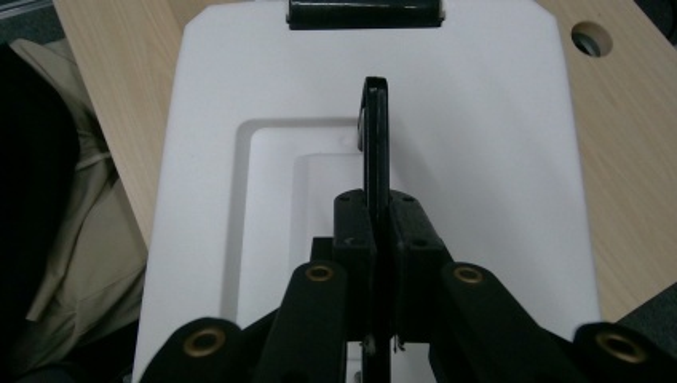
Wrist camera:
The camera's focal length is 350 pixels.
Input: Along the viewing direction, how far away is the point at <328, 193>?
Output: Roughly 135 mm.
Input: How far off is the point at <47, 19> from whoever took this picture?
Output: Roughly 1089 mm.
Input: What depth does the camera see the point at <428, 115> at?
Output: Roughly 142 mm.
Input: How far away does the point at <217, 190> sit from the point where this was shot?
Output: Roughly 139 mm.
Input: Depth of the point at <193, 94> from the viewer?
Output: Roughly 152 mm.
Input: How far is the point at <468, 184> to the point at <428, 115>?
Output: Roughly 33 mm.
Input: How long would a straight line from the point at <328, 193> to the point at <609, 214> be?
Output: Roughly 339 mm.
